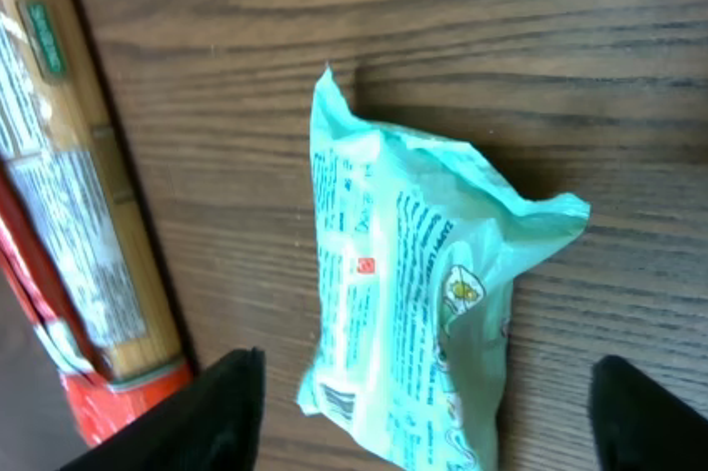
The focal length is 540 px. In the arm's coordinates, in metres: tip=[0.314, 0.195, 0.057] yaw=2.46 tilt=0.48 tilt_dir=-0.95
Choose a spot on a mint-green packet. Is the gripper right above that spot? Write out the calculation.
Mint-green packet: at (430, 232)
Going straight down, the gripper lands at: (490, 301)
Gap right in the picture ≈ -0.015 m
Gap up in the picture ≈ 0.014 m
Picture right, in the arm's axes = (cos(yaw), sin(yaw)) = (cos(2.46), sin(2.46)) = (-0.777, 0.630)
Picture up, in the arm's axes = (-sin(yaw), cos(yaw)) = (-0.630, -0.777)
Move = gap right · picture right + gap up · picture up = -0.015 · (-0.777, 0.630) + 0.014 · (-0.630, -0.777) = (0.003, -0.020) m
New position = tip + move = (0.314, 0.195) + (0.003, -0.020) = (0.317, 0.175) m
Distance to move = √(0.003² + (-0.020)²) = 0.02022 m
Lined up (within 0.02 m)? 0.02022 ≥ 0.02, so no
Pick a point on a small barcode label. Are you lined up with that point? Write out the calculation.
Small barcode label: at (339, 400)
Going straight down, the gripper lands at: (490, 301)
Gap right in the picture ≈ -0.054 m
Gap up in the picture ≈ -0.057 m
Picture right, in the arm's axes = (cos(yaw), sin(yaw)) = (cos(2.46), sin(2.46)) = (-0.777, 0.630)
Picture up, in the arm's axes = (-sin(yaw), cos(yaw)) = (-0.630, -0.777)
Move = gap right · picture right + gap up · picture up = -0.054 · (-0.777, 0.630) + (-0.057) · (-0.630, -0.777) = (0.078, 0.010) m
New position = tip + move = (0.314, 0.195) + (0.078, 0.010) = (0.392, 0.205) m
Distance to move = √(0.078² + 0.010²) = 0.079 m
Lined up (within 0.02 m)? 0.079 ≥ 0.02, so no
